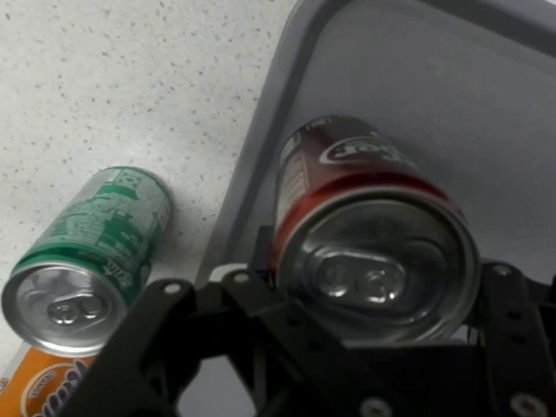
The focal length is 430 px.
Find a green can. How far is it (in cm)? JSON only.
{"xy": [80, 274], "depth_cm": 17.9}
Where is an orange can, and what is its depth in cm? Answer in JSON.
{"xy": [35, 385], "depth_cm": 27.8}
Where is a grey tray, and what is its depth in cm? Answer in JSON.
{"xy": [496, 82], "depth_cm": 24.5}
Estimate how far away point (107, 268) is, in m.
0.185
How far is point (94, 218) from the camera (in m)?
0.205
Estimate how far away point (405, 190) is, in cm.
12.0
